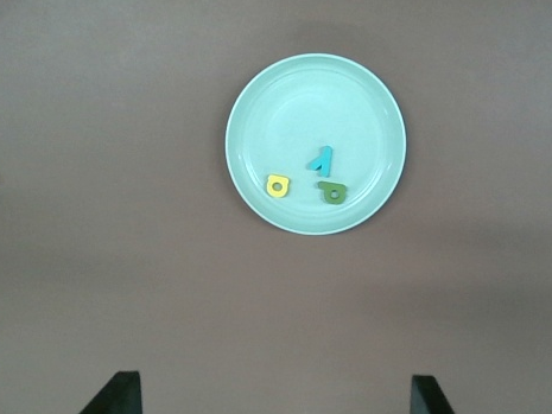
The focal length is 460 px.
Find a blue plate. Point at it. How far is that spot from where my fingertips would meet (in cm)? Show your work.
Where the fingertips would meet: pixel (280, 384), depth ≈ 16.4 cm
Blue plate: pixel (313, 121), depth ≈ 52.0 cm
Ahead = object depth - fingertip depth = 52.0 - 16.4 = 35.6 cm
Right of the fingertips ≈ 1.5 cm
Down from the fingertips ≈ -16.8 cm
Total distance = sqrt(ahead^2 + right^2 + down^2) = sqrt(35.6^2 + 1.5^2 + (-16.8)^2) = 39.4 cm
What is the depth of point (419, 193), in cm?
54.0
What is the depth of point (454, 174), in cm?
53.4
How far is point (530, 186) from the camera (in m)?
0.54
